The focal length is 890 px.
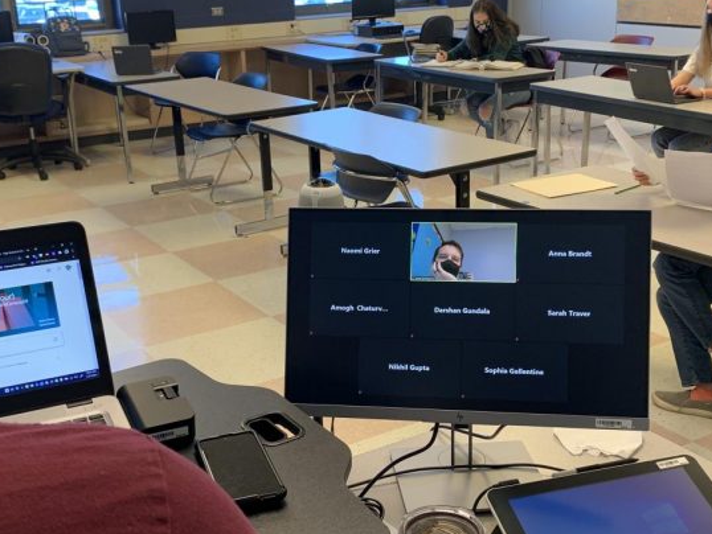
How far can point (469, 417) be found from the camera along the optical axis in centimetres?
139

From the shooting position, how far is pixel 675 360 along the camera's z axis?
343cm

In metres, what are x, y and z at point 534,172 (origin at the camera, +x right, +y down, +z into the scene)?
(1.31, -0.70, 6.59)

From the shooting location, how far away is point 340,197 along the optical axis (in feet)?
10.4

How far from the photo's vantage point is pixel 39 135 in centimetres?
793

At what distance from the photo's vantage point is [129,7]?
810cm

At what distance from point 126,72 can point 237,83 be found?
1.00 m

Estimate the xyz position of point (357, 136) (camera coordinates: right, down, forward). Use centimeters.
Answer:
(1, -65, 447)

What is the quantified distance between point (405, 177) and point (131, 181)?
3.27 meters

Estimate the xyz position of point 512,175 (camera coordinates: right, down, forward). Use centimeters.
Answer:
(116, -68, 661)

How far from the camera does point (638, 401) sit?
1.35 meters

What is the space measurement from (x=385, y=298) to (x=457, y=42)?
759 cm

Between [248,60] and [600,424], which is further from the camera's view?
[248,60]

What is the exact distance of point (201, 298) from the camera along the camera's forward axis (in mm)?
4330

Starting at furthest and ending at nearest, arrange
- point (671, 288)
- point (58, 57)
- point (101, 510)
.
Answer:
point (58, 57)
point (671, 288)
point (101, 510)

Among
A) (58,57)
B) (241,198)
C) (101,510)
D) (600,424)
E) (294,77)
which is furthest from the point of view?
(294,77)

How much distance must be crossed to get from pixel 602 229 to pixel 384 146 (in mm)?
2959

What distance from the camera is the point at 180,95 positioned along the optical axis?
5879 millimetres

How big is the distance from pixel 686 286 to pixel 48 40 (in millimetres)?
6261

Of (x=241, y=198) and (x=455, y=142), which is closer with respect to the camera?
(x=455, y=142)

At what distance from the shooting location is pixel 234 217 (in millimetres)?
5680

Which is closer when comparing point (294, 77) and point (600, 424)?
point (600, 424)

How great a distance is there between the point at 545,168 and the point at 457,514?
5927 mm
